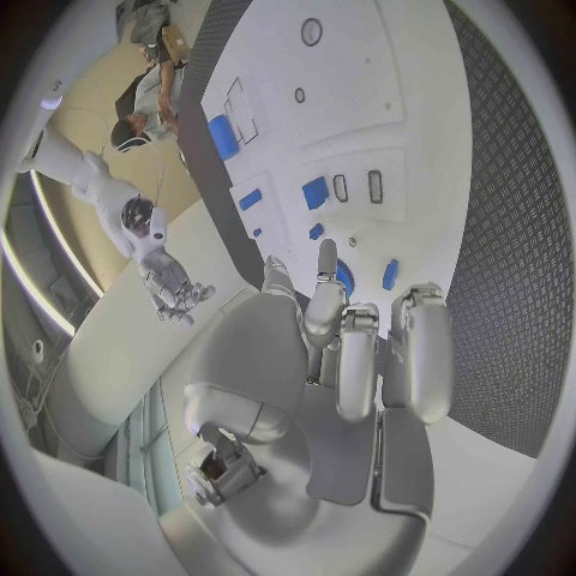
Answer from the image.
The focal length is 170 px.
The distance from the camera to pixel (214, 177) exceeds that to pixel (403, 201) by 26 centimetres.
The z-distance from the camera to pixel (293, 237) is 26 centimetres.
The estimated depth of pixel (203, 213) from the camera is 126 centimetres.
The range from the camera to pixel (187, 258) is 126 centimetres.
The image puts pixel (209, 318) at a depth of 148 centimetres.
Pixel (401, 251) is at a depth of 14 centimetres.
